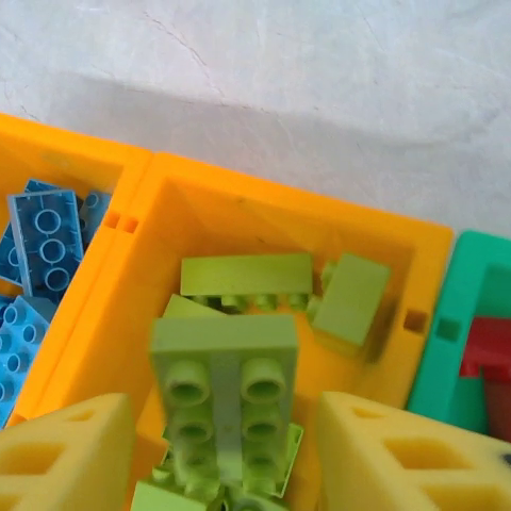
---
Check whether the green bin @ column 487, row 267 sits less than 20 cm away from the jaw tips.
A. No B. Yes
B
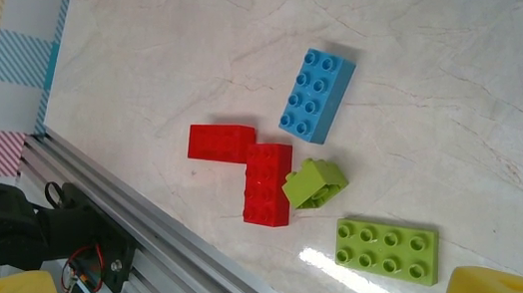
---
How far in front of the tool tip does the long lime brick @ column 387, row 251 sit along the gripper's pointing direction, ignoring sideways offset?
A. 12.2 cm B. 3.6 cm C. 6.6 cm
A
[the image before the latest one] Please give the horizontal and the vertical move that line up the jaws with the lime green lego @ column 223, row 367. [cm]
Right 0.0 cm, up 1.1 cm.
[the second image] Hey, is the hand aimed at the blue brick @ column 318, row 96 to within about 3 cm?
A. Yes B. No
B
